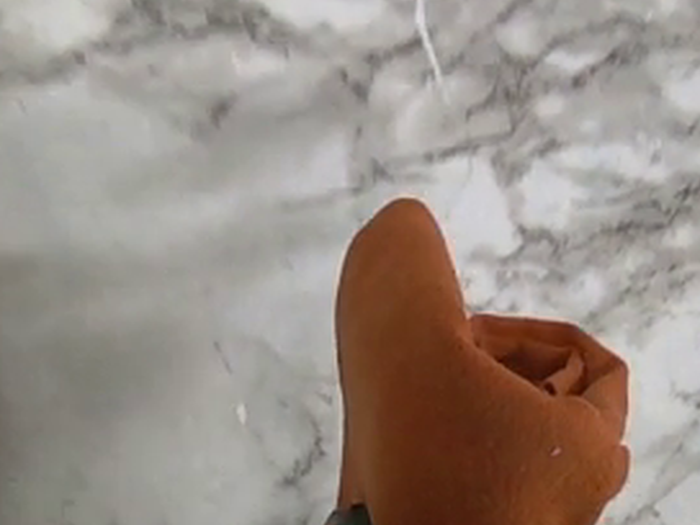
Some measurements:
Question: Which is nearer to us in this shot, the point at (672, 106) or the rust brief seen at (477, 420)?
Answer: The rust brief seen at (477, 420)

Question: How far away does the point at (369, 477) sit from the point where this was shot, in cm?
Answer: 12.6 centimeters

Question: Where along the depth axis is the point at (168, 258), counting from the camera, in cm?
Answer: 22.7 centimeters

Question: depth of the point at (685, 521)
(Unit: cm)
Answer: 32.0 centimeters

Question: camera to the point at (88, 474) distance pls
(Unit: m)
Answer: 0.221 meters

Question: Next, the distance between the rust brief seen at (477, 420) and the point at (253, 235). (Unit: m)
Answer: 0.126 meters

